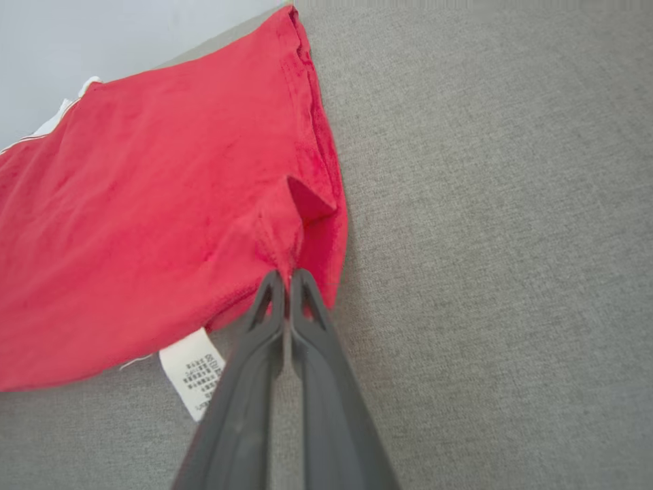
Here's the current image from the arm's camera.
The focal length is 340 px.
Query: Of the two, the white care label and the point at column 473, row 187, which is closest to the camera?
Result: The white care label.
Query: Do you think the point at column 10, row 470 or the point at column 88, row 120 is closer to the camera?
Result: The point at column 10, row 470.
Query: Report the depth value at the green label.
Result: Not found.
